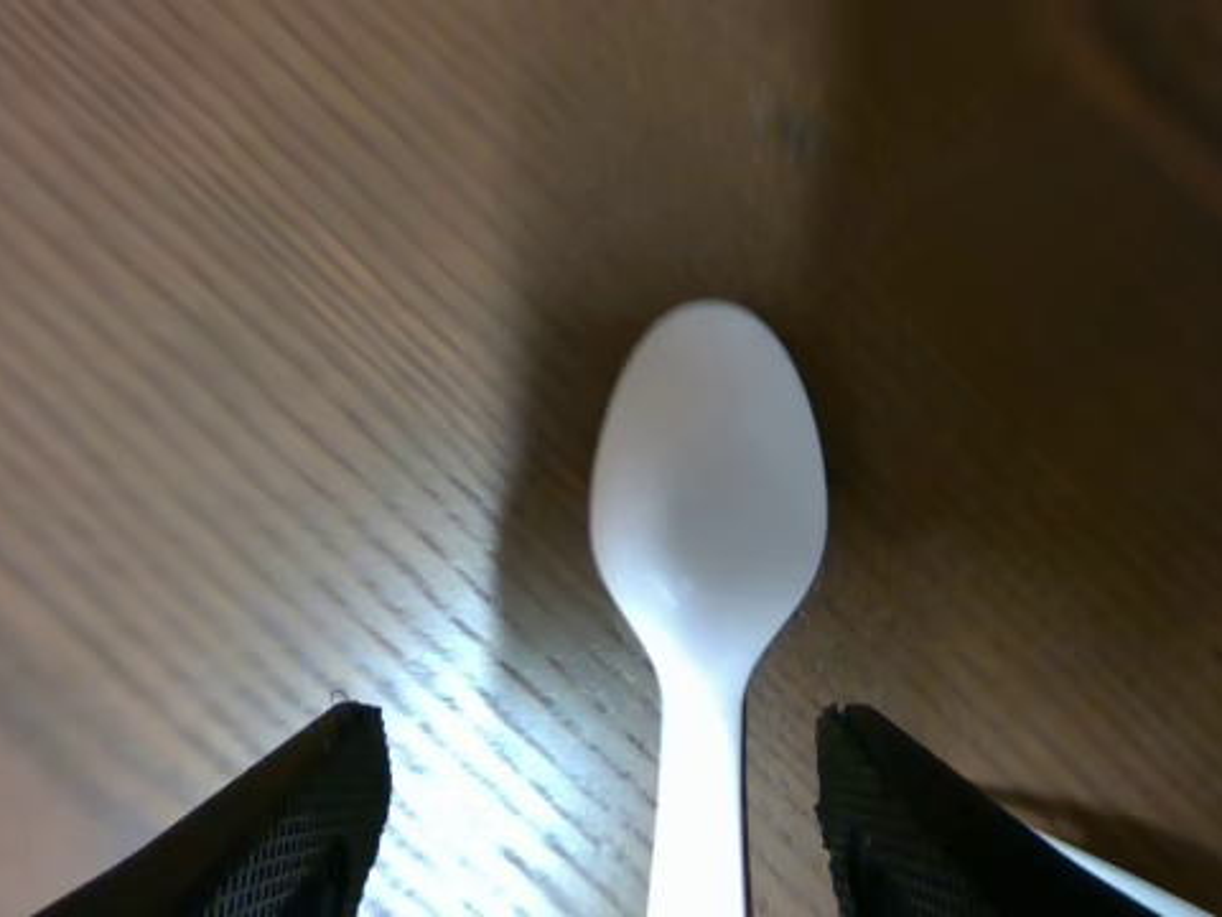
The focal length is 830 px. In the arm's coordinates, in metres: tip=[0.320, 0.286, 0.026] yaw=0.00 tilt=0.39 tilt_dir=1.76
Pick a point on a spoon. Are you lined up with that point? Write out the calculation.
Spoon: pixel (706, 472)
Going straight down, the gripper lands at: (601, 659)
Gap right in the picture ≈ 0.015 m
Gap up in the picture ≈ 0.030 m
Picture right, in the arm's axes = (cos(yaw), sin(yaw)) = (cos(0.00), sin(0.00)) = (1.000, 0.000)
Picture up, in the arm's axes = (-sin(yaw), cos(yaw)) = (0.000, 1.000)
Move = gap right · picture right + gap up · picture up = 0.015 · (1.000, 0.000) + 0.030 · (0.000, 1.000) = (0.015, 0.030) m
Goal = tip + move = (0.320, 0.286) + (0.015, 0.030) = (0.335, 0.316) m
Length of the move = √(0.015² + 0.030²) = 0.034 m
Lined up (within 0.02 m)? 0.034 ≥ 0.02, so no
